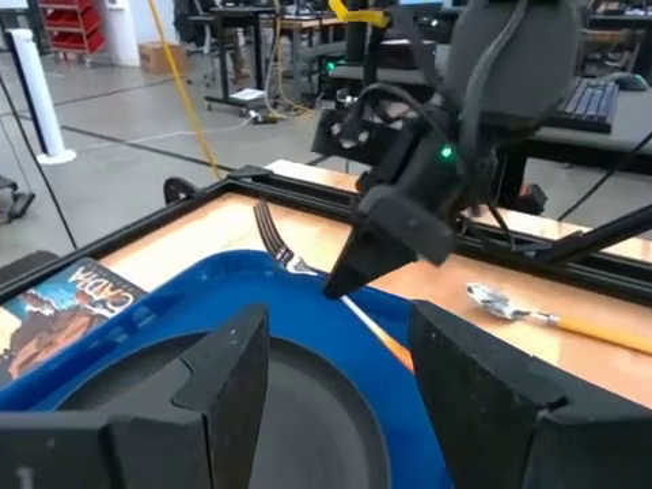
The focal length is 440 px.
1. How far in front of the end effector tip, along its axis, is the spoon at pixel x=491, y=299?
355 millimetres
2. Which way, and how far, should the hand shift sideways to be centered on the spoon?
right by 210 millimetres
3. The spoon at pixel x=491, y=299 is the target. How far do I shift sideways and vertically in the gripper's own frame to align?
right by 210 millimetres, then down by 169 millimetres
